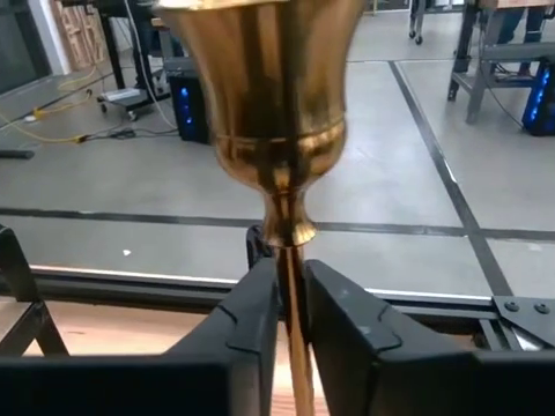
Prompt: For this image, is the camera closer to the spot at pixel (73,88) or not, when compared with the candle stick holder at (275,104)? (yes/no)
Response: no

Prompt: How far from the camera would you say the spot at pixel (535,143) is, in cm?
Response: That's 245cm.

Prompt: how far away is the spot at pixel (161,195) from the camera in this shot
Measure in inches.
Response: About 87in from the camera.

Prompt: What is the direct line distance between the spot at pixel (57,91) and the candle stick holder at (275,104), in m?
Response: Estimated: 5.19m.

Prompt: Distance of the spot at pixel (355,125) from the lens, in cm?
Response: It's roughly 290cm from the lens.

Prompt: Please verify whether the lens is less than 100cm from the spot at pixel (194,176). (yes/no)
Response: no

